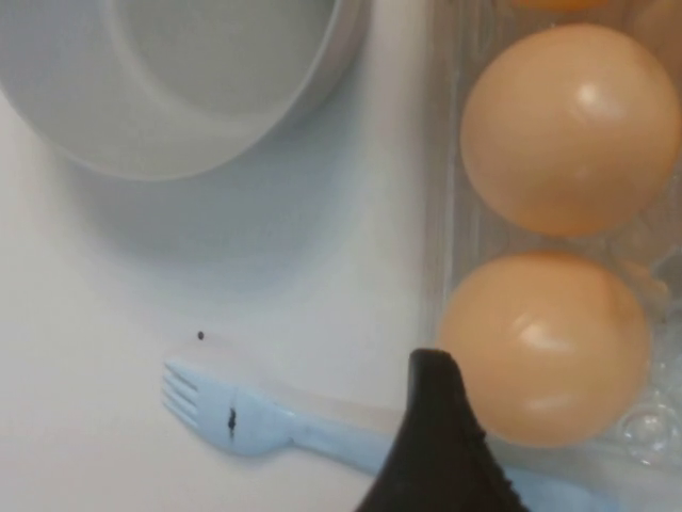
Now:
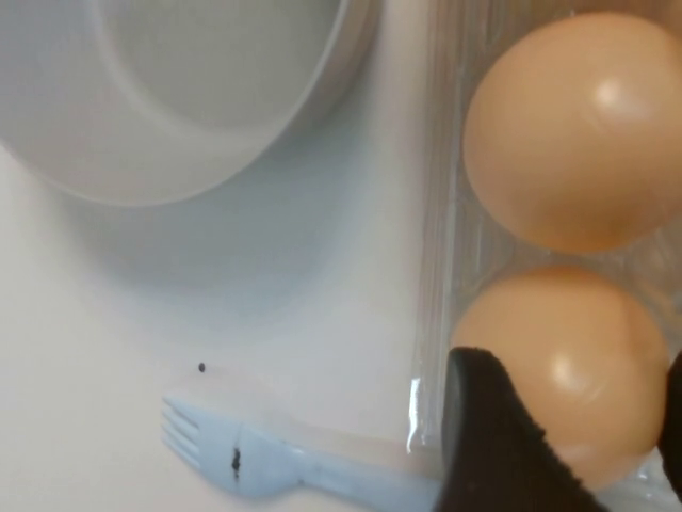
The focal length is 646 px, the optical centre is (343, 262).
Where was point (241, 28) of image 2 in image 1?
[245, 20]
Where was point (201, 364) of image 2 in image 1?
[200, 332]
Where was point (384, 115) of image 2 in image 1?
[376, 107]
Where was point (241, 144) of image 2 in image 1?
[243, 129]
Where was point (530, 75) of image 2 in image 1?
[506, 81]
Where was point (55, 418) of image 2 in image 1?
[59, 381]
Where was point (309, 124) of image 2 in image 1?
[308, 113]
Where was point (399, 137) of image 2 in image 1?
[389, 127]
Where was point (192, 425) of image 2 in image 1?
[190, 388]
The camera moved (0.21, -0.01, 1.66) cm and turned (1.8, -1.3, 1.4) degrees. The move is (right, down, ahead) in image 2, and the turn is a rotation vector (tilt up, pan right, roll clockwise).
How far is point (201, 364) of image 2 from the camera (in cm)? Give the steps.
Match in image 1: (200, 332)
Lens distortion: small
With the camera's turn undone = (200, 332) rotated by (-1.8, 1.3, -1.4) degrees = (217, 356)
Shift in x = 217 - 201 = 16 px
Pixels from centre = 217 - 343 = -126 px
Depth = (focal length * move right - pixels from centre * move ahead) / shift = (646 * 0.21 - (-126) * 1.66) / 16 = (135.66 - (-209.16)) / 16 = 344.82 / 16 = 21.6 cm
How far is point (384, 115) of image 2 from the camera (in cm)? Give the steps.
Match in image 1: (376, 107)
Lens distortion: small
With the camera's turn undone = (376, 107) rotated by (-1.8, 1.3, -1.4) degrees = (387, 127)
Shift in y = 127 - 115 = 12 px
Pixels from centre = 127 - 262 = -135 px
Depth = (focal length * move down - pixels from centre * move ahead) / shift = (646 * (-0.01) - (-135) * 1.66) / 12 = (-6.46 - (-224.1)) / 12 = 217.64 / 12 = 18.1 cm
